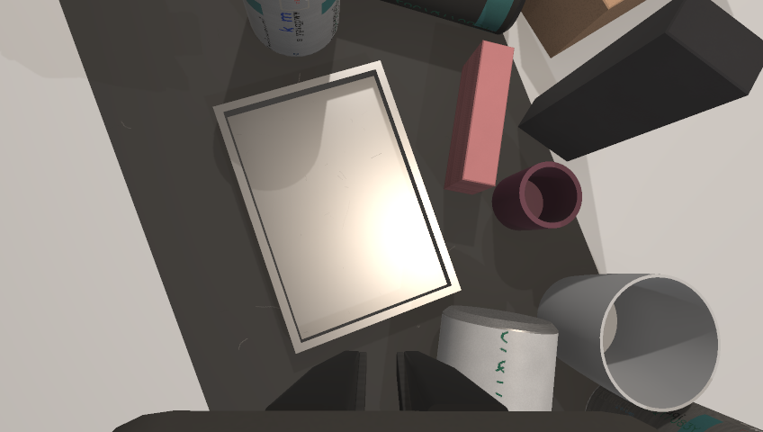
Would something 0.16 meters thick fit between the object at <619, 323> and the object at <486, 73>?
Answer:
no
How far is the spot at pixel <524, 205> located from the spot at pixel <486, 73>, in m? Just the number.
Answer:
0.09
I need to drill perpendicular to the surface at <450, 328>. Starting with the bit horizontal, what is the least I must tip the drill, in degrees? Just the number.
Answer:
15
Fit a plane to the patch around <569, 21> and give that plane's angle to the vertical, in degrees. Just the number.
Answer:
0
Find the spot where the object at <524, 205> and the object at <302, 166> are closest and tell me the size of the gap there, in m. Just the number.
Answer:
0.05
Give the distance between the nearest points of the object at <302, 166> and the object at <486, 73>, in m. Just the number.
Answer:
0.02
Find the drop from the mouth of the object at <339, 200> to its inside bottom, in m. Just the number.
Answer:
0.01
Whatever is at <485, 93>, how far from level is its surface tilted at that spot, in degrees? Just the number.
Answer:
0
